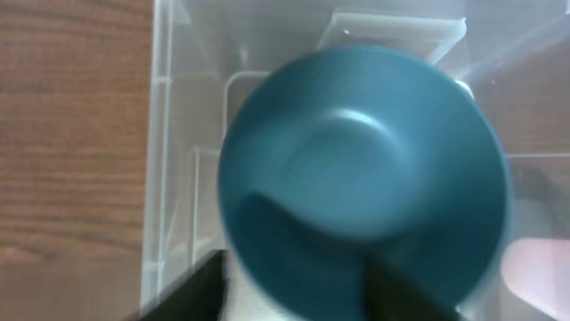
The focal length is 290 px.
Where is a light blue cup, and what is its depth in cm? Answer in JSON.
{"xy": [365, 172], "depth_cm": 22.5}
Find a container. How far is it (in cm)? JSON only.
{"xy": [495, 41], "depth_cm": 29.6}
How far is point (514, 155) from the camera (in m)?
0.29
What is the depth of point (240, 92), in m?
0.26
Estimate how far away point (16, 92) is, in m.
0.24
